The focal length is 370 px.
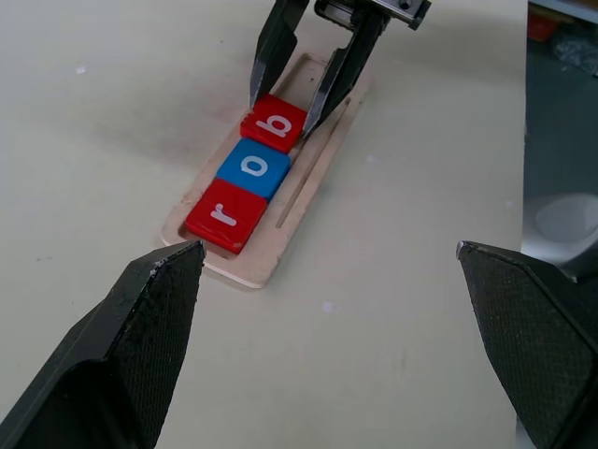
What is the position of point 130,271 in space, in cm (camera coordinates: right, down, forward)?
(-3.4, 0.9, 7.4)

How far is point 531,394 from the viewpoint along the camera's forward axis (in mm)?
71

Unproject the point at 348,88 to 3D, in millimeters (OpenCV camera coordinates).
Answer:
(26, -73, 196)

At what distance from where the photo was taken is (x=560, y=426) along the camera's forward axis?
0.063 m

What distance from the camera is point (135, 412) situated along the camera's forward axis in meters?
0.063

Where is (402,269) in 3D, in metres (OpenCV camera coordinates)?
(0.051, 0.022, 0.183)

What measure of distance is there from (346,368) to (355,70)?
14.8 centimetres

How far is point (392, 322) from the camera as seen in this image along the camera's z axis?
17.1 centimetres

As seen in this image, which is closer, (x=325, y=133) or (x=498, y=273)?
(x=498, y=273)

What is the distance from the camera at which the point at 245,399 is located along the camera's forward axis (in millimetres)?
147

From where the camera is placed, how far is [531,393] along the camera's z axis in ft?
0.232

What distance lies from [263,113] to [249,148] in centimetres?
2.4

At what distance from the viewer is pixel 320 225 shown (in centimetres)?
18.8

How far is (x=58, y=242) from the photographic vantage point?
0.547ft

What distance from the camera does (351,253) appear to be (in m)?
0.183

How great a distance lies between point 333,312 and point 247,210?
6.3 centimetres

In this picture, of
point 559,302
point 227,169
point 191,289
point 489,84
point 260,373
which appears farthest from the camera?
point 489,84

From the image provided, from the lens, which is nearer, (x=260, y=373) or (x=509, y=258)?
(x=509, y=258)

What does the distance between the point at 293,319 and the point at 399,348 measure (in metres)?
0.049

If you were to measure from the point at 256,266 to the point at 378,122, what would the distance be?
117 millimetres

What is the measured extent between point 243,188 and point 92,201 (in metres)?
0.073

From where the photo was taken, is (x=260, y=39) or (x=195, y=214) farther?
(x=260, y=39)

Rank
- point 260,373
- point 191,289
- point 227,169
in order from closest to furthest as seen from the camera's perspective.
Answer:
point 191,289 → point 260,373 → point 227,169
